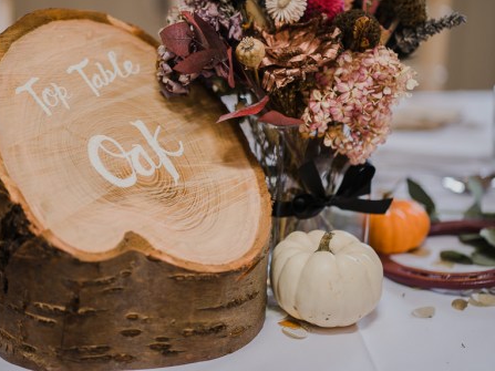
> Please work out how wide the pink hydrangea bloom near column 357, row 101 is.
[A] 9.1 centimetres
[B] 12.9 centimetres
[A]
> Please work out how wide the white pumpkin near column 326, row 277 is.
[A] 6.1 centimetres
[B] 8.9 centimetres
[C] 4.2 centimetres
[D] 2.8 centimetres
[B]
> Need the glass vase's length.
[A] 30.6 centimetres
[B] 14.3 centimetres
[C] 65.2 centimetres
[B]
